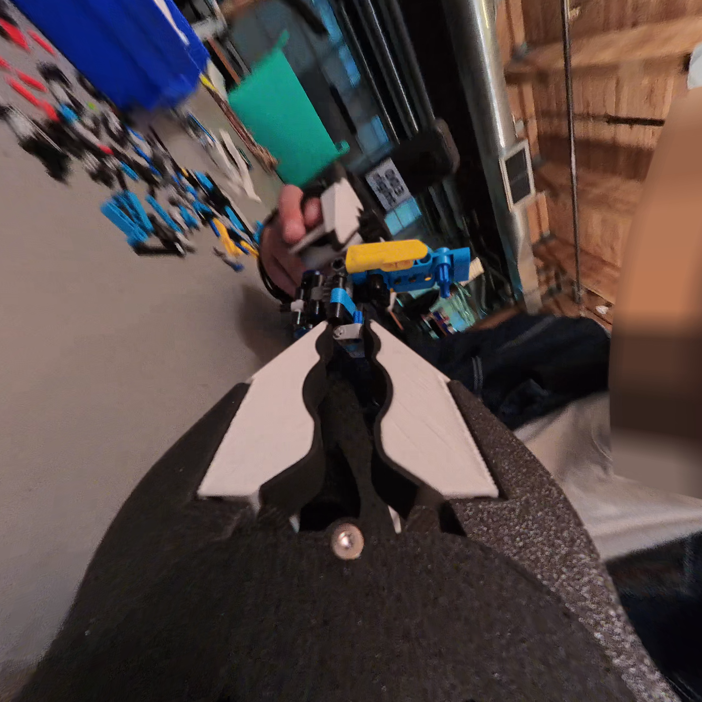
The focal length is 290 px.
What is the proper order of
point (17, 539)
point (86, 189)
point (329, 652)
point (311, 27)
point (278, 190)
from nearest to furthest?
point (329, 652) < point (17, 539) < point (86, 189) < point (278, 190) < point (311, 27)

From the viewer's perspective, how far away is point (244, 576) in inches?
1.86

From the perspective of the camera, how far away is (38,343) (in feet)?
0.434

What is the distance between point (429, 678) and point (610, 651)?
0.028 meters

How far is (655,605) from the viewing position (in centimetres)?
24.1

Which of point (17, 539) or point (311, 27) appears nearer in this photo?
point (17, 539)

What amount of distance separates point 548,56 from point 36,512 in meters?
4.483

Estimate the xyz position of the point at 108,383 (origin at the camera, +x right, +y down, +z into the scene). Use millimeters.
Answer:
(-123, 16, 150)

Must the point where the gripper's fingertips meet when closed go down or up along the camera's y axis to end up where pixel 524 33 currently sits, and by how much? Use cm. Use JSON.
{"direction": "up", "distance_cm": 337.2}

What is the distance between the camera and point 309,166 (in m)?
1.241

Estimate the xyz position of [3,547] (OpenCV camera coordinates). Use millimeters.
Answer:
(-110, 62, 93)

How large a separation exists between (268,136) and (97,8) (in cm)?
103.6

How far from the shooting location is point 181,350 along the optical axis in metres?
0.206

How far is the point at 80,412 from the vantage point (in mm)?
132

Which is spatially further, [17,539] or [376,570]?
[17,539]

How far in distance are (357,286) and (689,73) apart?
3100 millimetres

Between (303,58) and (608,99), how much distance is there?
4408 mm

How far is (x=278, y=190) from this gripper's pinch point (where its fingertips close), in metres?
1.037

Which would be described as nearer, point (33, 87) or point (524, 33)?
point (33, 87)

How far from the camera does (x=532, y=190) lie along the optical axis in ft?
11.774

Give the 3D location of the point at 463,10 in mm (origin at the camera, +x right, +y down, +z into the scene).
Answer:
(1000, -3021, 2612)

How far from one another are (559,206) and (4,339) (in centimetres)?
523.3

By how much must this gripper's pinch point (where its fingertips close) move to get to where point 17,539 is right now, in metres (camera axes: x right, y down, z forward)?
(-0.109, 0.076, -0.056)

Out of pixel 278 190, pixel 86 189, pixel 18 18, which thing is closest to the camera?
pixel 86 189

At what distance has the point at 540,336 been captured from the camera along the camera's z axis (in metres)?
0.399

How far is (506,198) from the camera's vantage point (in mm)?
3592

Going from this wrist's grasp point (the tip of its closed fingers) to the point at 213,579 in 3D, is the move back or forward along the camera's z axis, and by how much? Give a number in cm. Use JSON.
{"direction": "back", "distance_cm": 10.6}
